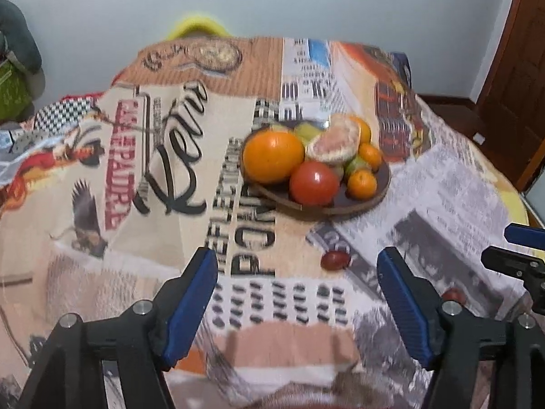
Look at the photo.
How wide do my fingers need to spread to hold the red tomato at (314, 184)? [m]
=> The breadth of the red tomato at (314, 184) is about 0.047 m.
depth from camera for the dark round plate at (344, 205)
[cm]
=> The range from the camera to the dark round plate at (344, 205) is 30.5 cm.
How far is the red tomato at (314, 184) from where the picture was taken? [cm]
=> The red tomato at (314, 184) has a depth from the camera of 27.2 cm.
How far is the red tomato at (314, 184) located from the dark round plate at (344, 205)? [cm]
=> The distance from the red tomato at (314, 184) to the dark round plate at (344, 205) is 5.3 cm.
